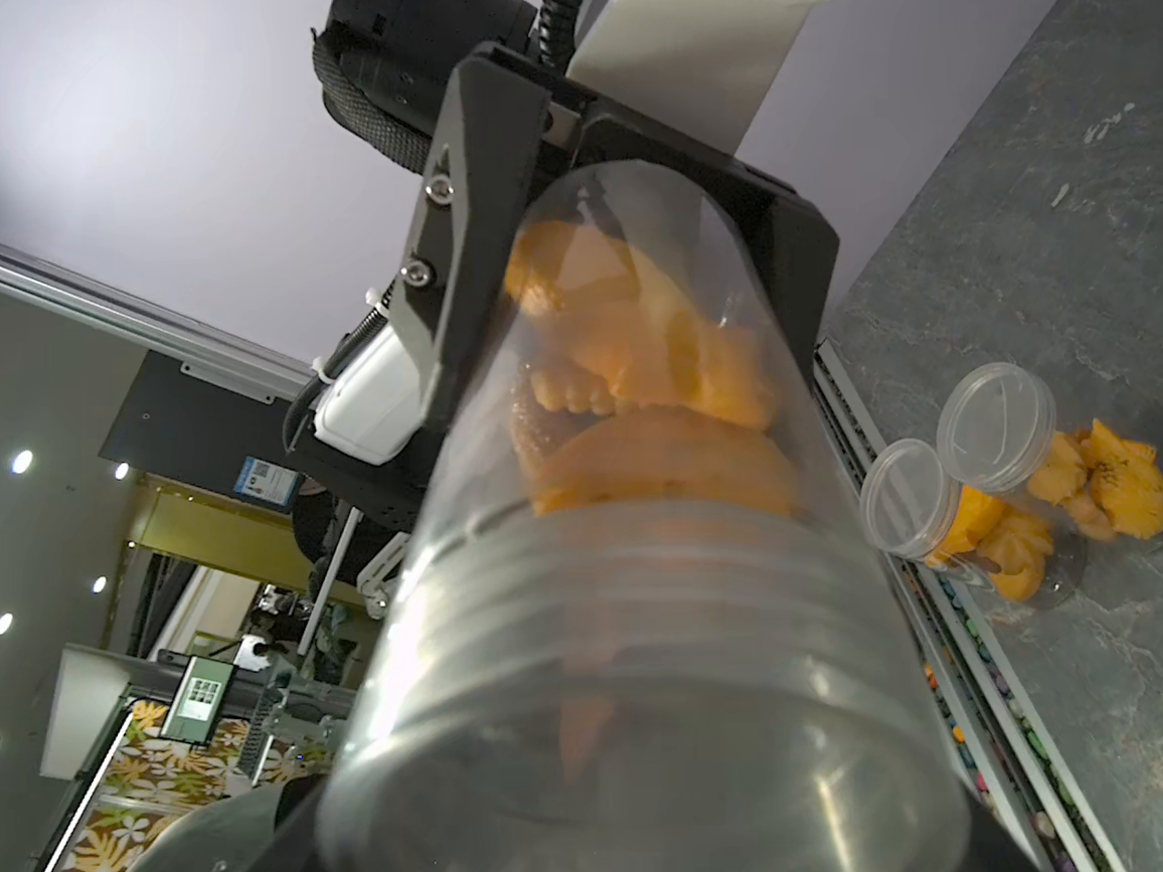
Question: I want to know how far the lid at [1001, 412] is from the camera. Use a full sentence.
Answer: Along the camera's viewing axis, the lid at [1001, 412] is 35 cm out.

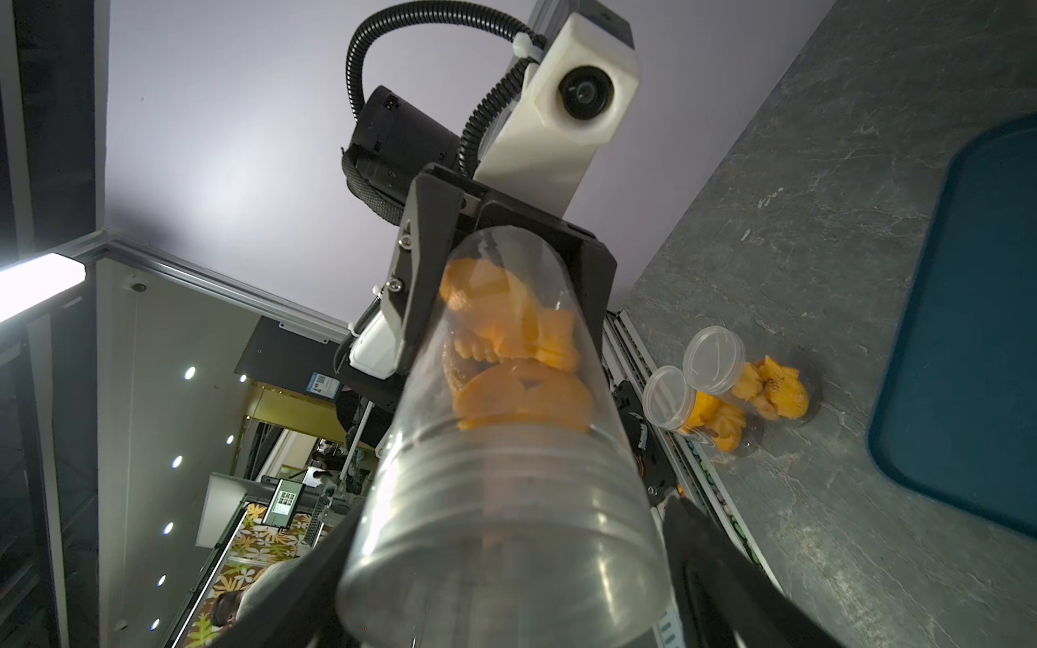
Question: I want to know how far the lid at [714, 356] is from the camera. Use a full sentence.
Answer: Along the camera's viewing axis, the lid at [714, 356] is 36 cm out.

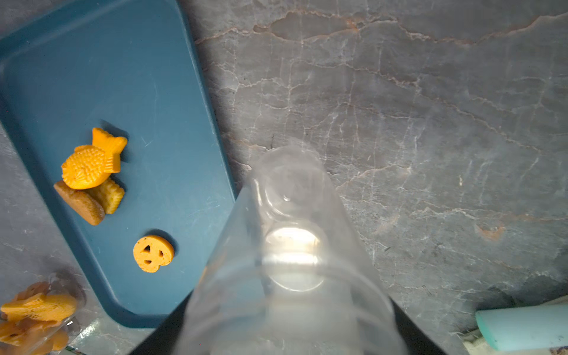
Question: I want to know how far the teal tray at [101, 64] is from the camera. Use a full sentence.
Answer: Along the camera's viewing axis, the teal tray at [101, 64] is 17 cm out.

